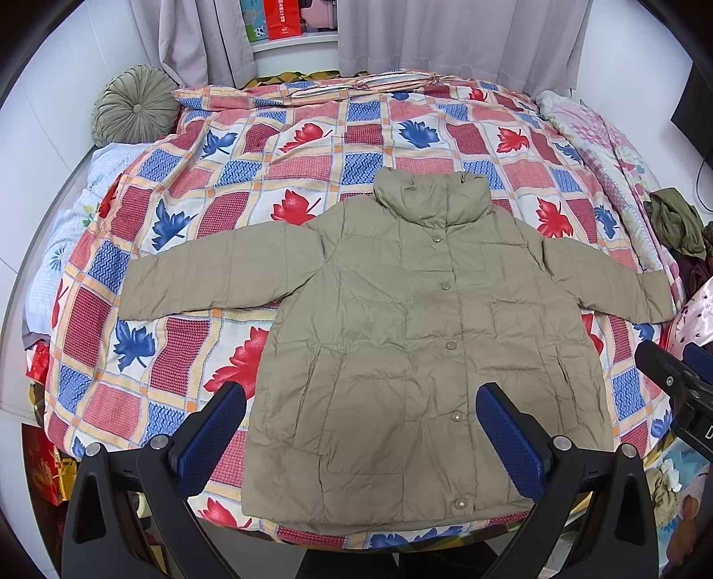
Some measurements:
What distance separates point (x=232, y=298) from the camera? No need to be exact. Around 16 inches.
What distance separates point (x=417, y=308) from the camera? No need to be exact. Around 16 inches.
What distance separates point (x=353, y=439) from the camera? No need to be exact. Around 13 inches.
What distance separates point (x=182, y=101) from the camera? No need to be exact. Around 23 inches.
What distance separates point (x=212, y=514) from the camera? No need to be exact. Around 11 inches.
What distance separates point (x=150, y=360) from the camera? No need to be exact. Around 16 inches.
